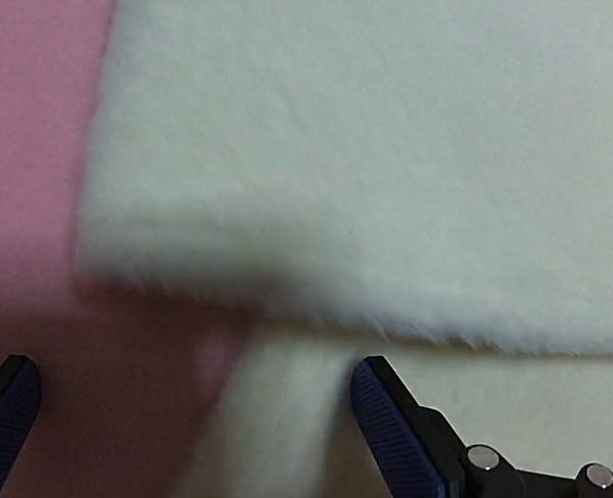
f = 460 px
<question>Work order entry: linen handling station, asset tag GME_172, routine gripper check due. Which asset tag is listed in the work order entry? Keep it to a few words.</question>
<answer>GME_172</answer>
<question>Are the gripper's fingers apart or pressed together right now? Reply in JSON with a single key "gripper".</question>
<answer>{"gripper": "apart"}</answer>
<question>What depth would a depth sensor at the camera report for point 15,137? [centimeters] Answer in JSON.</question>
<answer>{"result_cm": 9.3}</answer>
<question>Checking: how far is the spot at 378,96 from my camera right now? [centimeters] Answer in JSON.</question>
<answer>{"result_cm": 11.9}</answer>
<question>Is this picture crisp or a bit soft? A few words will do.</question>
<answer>A bit soft and blurry</answer>
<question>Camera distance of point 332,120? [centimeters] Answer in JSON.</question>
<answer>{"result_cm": 11.4}</answer>
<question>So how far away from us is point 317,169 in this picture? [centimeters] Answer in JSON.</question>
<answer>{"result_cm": 11.0}</answer>
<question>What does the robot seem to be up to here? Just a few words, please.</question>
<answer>Handling or folding soft fabric</answer>
